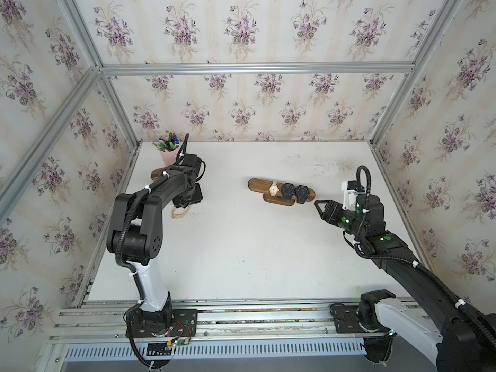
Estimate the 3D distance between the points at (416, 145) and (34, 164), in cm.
125.2
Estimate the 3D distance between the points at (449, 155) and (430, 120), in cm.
16.1
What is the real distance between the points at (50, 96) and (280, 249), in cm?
86.5
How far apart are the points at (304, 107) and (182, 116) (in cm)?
55.1
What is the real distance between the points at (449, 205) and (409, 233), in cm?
16.9
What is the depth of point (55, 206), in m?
0.759
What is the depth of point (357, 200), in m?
0.656
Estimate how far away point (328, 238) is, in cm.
91.2
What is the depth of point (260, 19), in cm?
86.8
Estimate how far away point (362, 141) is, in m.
1.248
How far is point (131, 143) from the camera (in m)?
1.203
